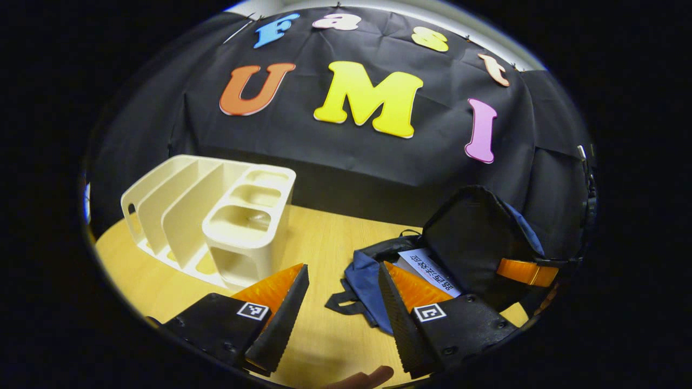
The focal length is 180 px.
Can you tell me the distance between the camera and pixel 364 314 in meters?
0.213

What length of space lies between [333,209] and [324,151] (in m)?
0.231

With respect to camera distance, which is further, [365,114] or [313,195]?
[313,195]

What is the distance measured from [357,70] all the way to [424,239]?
637 mm

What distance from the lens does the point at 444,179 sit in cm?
54.2

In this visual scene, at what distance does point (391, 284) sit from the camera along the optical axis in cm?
10.5

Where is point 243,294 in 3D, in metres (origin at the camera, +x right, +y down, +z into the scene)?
(-0.064, 0.070, 0.076)

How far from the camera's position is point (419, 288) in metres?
0.095

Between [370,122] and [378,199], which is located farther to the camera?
[378,199]

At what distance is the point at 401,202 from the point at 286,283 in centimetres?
54.7

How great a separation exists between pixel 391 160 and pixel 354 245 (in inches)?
13.02

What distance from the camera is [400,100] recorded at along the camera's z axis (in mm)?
473

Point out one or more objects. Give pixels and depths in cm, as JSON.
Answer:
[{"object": "cream bookshelf", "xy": [217, 227], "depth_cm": 17.7}, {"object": "white book", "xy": [432, 270], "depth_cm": 27.5}, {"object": "black strap", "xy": [343, 306], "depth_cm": 22.6}]

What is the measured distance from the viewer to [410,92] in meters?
0.458

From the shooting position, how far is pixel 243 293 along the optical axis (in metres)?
0.077

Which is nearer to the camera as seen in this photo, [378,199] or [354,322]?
[354,322]

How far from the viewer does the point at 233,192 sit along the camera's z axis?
24.7cm

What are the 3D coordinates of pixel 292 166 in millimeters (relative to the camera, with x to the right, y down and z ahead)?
(-177, -115, 547)
